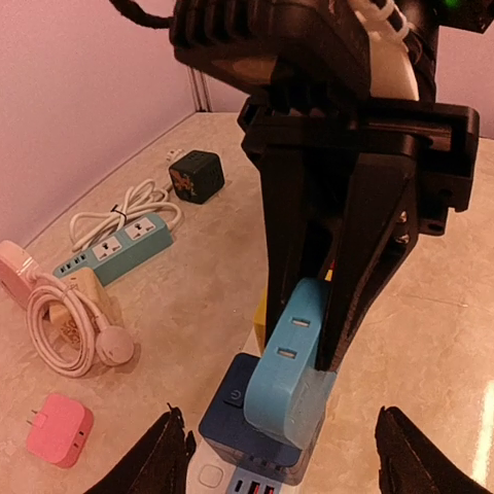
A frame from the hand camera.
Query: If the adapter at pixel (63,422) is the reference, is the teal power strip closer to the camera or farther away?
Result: farther
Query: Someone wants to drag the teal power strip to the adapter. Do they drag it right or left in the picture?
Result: left
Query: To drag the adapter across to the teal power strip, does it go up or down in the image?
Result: up
